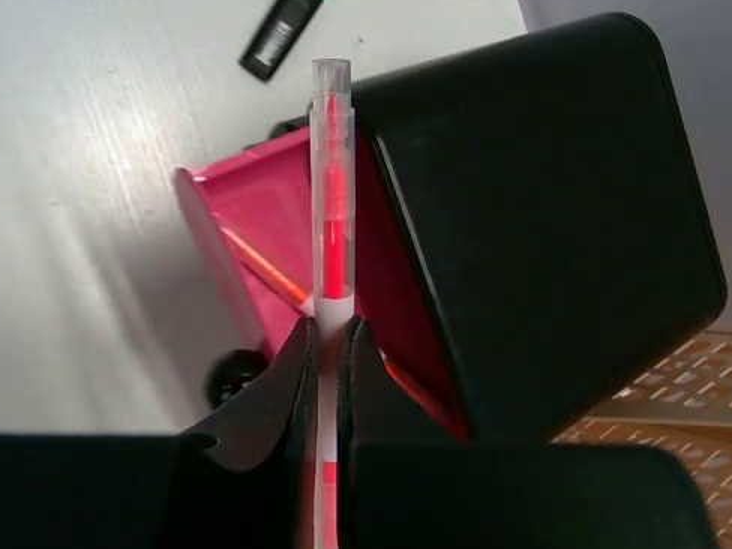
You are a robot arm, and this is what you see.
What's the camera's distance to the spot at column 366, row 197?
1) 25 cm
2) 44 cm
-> 1
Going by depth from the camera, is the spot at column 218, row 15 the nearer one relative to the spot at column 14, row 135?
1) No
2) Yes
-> 1
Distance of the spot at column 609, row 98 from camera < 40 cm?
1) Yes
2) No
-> 1
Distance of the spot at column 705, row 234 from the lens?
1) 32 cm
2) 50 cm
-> 1
